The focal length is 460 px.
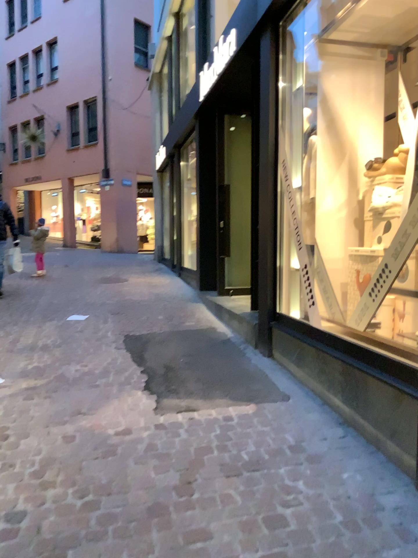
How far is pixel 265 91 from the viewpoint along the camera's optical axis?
3.98 metres

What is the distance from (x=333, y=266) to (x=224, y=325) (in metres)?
1.23

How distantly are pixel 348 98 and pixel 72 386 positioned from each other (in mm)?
3346

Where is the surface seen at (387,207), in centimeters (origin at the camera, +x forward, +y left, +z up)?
(341, -133, 49)

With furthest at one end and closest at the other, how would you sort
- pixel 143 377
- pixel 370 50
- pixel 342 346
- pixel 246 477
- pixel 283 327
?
1. pixel 370 50
2. pixel 283 327
3. pixel 143 377
4. pixel 342 346
5. pixel 246 477

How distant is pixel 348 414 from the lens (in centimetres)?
269

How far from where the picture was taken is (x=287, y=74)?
393cm

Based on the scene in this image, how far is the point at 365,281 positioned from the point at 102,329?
2.56 m

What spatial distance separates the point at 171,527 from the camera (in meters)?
1.81

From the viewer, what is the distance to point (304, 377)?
10.9ft

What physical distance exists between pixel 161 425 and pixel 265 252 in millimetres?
1837

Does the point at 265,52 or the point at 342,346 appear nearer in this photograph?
the point at 342,346

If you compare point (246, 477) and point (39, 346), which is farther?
point (39, 346)

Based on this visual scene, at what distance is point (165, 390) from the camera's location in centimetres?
324

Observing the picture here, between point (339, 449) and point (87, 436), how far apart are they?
54.9 inches

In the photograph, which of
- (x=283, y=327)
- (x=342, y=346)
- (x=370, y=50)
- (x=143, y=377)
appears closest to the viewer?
(x=342, y=346)

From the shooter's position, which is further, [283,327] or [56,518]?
[283,327]

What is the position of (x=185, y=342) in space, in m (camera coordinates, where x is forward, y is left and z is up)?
(4.25, 0.21, -0.64)

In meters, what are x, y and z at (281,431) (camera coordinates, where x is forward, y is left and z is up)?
(2.61, -0.41, -0.90)

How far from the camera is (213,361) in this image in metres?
3.81

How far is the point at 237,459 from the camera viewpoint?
2330 millimetres

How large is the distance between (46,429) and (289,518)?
5.01ft

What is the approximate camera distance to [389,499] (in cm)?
201
